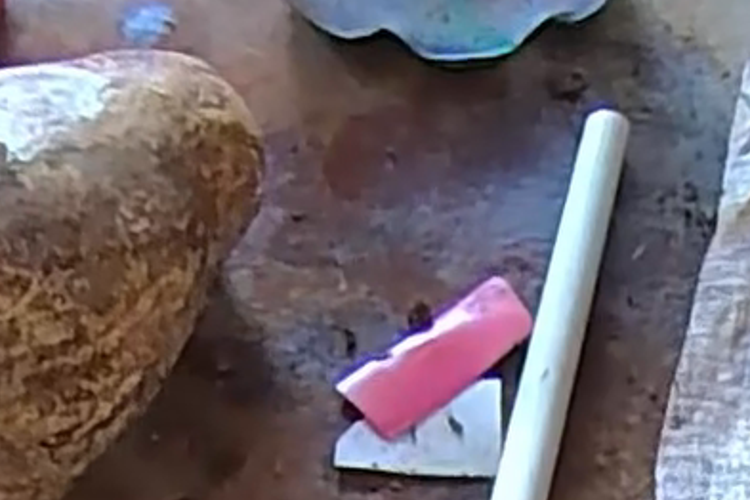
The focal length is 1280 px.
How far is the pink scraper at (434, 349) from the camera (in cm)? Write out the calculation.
Endpoints: (360, 416), (522, 302)
Physical span ≈ 10.3 cm
Apparent span = sqrt((522 - 360)^2 + (416 - 302)^2) = 198 px
Depth = focal length * physical span / apparent span = 1280 * 10.3 / 198 = 66.6 cm
